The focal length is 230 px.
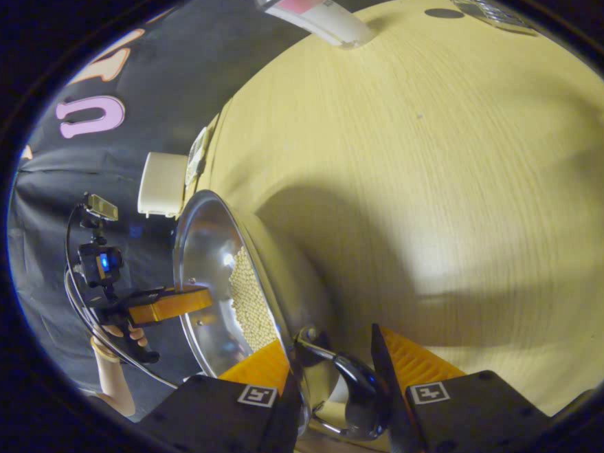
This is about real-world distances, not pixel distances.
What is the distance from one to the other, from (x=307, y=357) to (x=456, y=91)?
0.231 meters

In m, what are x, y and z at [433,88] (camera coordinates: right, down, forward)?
(0.100, -0.133, 0.123)

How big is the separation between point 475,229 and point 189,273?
1.114 feet

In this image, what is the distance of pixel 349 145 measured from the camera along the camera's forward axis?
0.185 meters

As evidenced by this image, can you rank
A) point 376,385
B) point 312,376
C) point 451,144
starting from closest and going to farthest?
1. point 376,385
2. point 312,376
3. point 451,144

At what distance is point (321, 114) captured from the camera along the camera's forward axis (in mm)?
216

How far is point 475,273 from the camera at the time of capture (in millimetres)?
103

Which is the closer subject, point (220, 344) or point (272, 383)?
point (272, 383)

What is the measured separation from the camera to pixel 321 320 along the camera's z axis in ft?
0.416

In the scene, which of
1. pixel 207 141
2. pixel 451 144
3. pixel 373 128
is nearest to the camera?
pixel 451 144

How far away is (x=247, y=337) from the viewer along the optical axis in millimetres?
259

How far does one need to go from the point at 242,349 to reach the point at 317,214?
9.57 inches

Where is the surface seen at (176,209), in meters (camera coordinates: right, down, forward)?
(-0.442, -0.072, 0.679)

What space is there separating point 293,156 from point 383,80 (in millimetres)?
137

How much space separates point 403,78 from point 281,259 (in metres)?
0.204

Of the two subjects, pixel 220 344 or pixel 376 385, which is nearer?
pixel 376 385

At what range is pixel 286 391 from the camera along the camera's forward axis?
6.7 cm

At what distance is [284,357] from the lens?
0.098 m

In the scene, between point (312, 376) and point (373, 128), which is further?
point (373, 128)

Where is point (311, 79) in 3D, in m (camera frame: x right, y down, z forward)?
(0.002, -0.227, 0.238)

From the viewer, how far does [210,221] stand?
25.2 centimetres

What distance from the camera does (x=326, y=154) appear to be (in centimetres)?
20.6

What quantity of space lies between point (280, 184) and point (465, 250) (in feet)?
0.686
